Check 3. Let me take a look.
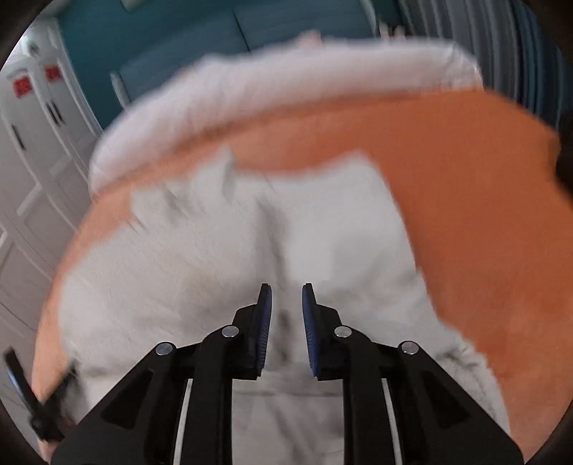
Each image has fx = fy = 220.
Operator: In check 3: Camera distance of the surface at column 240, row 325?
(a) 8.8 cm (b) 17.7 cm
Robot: a
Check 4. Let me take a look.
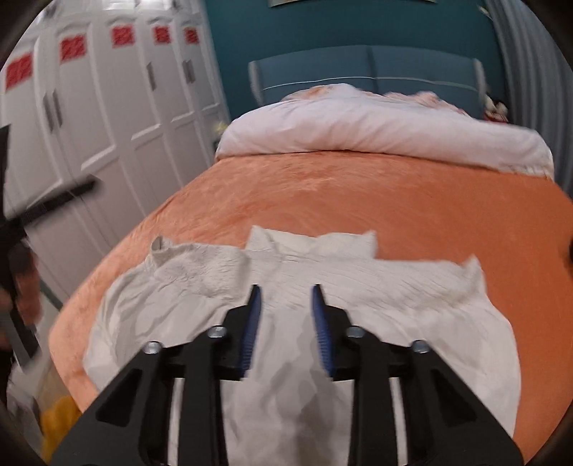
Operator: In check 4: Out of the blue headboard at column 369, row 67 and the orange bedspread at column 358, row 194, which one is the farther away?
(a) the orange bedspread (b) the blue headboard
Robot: b
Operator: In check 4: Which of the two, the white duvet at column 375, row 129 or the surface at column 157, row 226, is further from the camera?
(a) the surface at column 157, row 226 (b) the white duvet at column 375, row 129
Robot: b
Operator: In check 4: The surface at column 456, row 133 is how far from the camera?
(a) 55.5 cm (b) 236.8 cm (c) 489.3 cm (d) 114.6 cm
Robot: a
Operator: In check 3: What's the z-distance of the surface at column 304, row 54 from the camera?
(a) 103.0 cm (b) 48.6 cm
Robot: b
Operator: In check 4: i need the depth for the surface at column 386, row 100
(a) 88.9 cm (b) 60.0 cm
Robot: a
